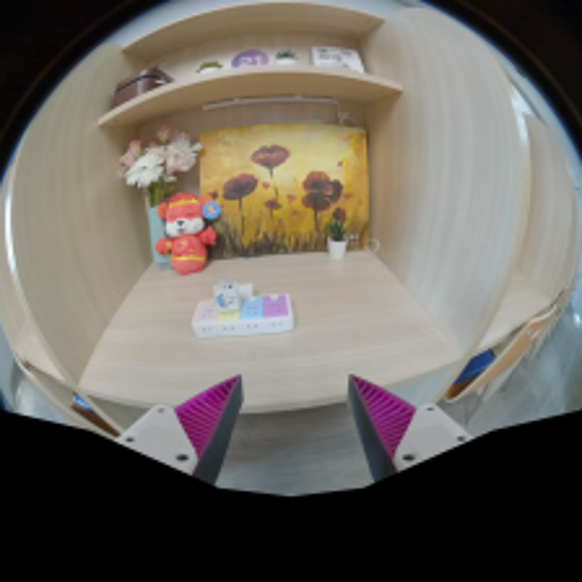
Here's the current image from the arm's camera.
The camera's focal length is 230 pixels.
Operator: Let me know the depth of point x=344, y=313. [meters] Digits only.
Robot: 0.451
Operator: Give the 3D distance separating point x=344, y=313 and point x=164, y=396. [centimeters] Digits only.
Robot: 36.7
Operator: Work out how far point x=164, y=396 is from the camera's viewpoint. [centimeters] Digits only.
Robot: 29.0
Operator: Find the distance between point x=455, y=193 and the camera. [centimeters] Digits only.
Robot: 29.3
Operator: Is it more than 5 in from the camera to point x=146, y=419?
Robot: no
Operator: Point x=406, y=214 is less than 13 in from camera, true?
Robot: no
